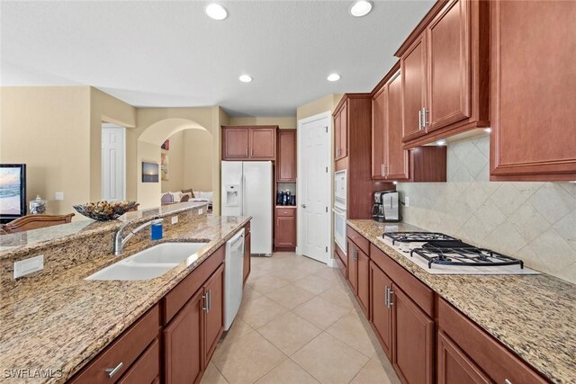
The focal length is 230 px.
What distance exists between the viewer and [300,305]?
2541 mm

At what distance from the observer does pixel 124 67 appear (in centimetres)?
293

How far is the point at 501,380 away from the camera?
0.70 m

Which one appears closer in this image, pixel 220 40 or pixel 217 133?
pixel 220 40

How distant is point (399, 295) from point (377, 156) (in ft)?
5.28

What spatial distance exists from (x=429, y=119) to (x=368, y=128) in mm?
1368

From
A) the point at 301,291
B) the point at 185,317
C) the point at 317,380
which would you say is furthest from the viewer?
the point at 301,291

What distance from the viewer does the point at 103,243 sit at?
144 centimetres

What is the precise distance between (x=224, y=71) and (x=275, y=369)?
3198mm

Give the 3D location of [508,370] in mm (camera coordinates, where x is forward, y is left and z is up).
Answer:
(684, -644, -524)

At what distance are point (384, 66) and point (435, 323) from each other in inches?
112

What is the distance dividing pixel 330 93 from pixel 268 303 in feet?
10.4

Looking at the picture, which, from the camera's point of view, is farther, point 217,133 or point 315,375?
point 217,133

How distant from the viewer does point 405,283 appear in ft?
4.33

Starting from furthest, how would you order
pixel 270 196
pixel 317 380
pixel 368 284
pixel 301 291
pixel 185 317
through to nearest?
pixel 270 196, pixel 301 291, pixel 368 284, pixel 317 380, pixel 185 317

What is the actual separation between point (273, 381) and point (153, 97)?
4302 mm

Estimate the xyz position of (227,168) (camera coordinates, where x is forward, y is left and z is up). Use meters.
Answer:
(4.32, 1.12, 0.43)

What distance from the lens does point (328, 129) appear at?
3.77 metres

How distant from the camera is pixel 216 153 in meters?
4.41

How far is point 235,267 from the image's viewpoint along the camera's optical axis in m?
2.14

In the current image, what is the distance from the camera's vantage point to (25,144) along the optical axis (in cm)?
354

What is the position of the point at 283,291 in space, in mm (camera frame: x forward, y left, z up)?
(2859, 50, -1221)
